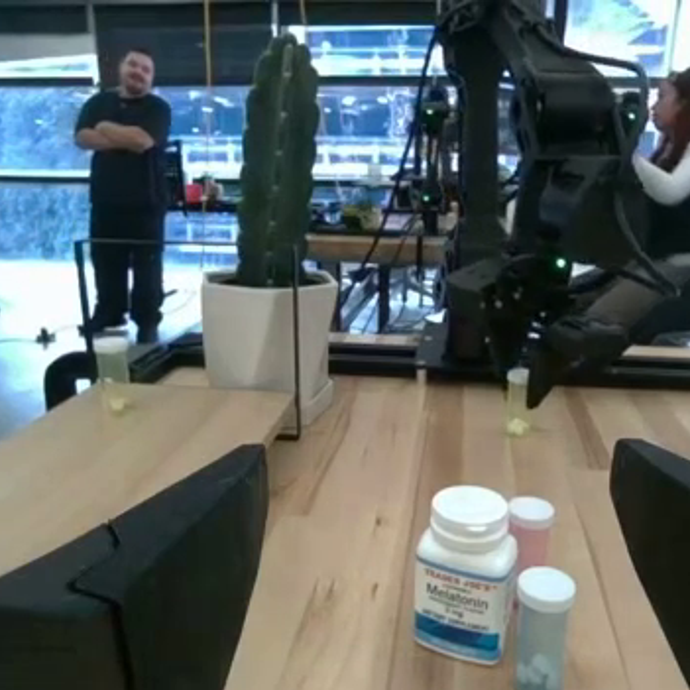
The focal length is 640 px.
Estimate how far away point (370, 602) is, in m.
0.380
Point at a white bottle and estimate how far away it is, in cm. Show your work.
Pixel: (464, 553)
Opposite edges: (454, 656), (475, 486)
Size in the image = sqrt((475 - 454)**2 + (656 - 486)**2) = 171 px
Real size ~ 9.0 cm
Distance = focal length * real size / size in the image = 640 * 9.0 / 171 = 33.7 cm
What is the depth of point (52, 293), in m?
4.261
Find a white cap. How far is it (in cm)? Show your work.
Pixel: (543, 586)
Opposite edges: (517, 589), (575, 589)
Size in the image = 575 - 517 = 58 px
Real size ~ 2.6 cm
Distance = focal length * real size / size in the image = 640 * 2.6 / 58 = 28.7 cm
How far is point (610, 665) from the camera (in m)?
0.332
